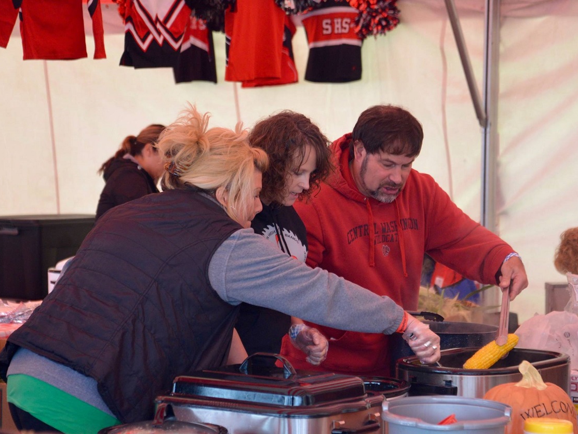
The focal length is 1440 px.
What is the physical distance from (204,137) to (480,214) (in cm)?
502

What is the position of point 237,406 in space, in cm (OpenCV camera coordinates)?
(-10, 36, 274)

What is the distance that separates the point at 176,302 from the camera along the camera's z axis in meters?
3.15

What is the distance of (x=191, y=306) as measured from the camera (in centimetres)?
316

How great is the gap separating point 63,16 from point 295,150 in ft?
11.9

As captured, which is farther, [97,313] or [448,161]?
[448,161]

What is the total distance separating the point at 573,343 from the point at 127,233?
5.04 feet

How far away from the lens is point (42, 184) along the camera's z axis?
403 inches

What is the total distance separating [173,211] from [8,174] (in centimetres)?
708

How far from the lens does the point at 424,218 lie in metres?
5.22

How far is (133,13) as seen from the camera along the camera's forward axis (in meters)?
7.70

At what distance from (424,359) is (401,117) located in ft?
4.81

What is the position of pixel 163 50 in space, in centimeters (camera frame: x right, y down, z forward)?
(-68, -90, 776)

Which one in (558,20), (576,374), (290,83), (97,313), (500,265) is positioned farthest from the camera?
(290,83)

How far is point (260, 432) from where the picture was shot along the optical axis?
2.68 m

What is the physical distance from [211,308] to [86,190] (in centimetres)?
724

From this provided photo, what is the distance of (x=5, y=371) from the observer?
3.45 meters

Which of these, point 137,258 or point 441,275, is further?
point 441,275

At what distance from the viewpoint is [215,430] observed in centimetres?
260

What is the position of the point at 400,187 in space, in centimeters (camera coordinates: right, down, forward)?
(37, -10, 485)

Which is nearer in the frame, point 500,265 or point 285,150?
point 285,150

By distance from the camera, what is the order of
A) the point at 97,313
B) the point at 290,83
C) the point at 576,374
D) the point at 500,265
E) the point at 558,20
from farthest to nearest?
the point at 290,83 > the point at 558,20 > the point at 500,265 > the point at 576,374 > the point at 97,313

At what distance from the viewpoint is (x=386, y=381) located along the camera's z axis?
11.4ft
